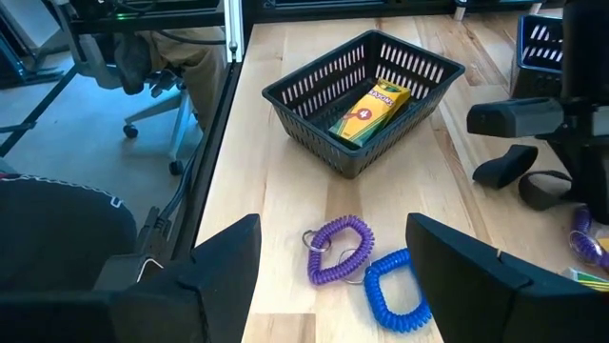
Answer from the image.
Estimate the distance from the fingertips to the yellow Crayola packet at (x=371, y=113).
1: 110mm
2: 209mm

2

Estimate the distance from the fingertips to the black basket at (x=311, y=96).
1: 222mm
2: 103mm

1

